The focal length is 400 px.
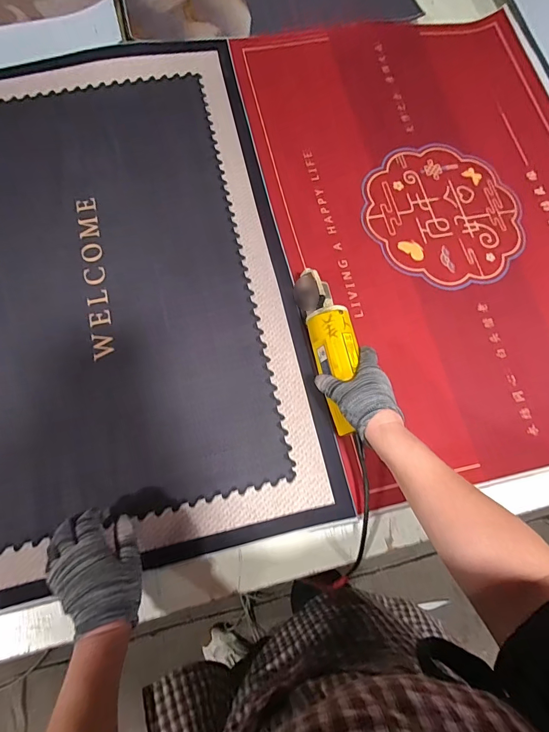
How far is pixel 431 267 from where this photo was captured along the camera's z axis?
2.145ft

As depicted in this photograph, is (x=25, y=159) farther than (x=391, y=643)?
Yes

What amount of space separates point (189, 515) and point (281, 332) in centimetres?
28.4

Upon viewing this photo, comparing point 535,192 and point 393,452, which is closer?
point 393,452

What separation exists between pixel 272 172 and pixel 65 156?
357 millimetres

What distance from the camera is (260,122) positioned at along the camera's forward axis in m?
0.72

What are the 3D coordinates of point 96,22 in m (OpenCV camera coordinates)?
(-0.329, -0.634, 0.734)

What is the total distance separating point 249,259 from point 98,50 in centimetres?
51.2

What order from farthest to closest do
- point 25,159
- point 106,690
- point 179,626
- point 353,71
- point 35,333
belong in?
point 179,626, point 353,71, point 25,159, point 35,333, point 106,690

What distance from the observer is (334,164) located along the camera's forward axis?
0.70m

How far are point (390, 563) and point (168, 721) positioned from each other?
2.607 ft

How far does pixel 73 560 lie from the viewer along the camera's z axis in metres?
0.43

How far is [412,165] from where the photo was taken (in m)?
0.71

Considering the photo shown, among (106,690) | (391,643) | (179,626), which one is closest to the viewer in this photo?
(106,690)

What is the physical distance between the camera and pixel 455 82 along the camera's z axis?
0.76 meters

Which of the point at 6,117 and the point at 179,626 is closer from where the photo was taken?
the point at 6,117

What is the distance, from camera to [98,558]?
1.419 ft

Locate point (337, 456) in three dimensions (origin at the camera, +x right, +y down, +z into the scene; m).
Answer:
(0.086, 0.124, 0.542)

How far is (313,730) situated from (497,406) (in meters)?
0.51

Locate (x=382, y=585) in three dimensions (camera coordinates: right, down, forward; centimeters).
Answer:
(33.5, 68.2, 123.5)

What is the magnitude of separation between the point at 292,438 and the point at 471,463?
263mm

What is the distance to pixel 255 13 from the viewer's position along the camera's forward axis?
827 millimetres

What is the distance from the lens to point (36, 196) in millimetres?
654
